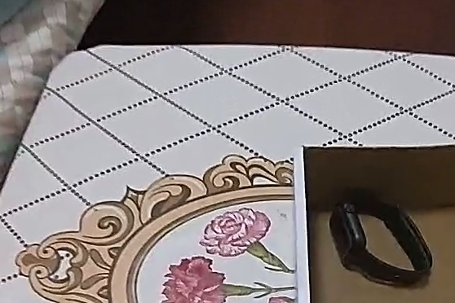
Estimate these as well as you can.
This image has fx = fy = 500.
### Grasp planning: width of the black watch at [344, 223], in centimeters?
8 cm

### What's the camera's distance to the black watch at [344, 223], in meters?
0.32 m

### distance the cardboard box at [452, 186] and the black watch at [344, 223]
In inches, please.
3 in

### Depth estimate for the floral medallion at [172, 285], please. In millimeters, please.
324 mm

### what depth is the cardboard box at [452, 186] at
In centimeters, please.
33 cm

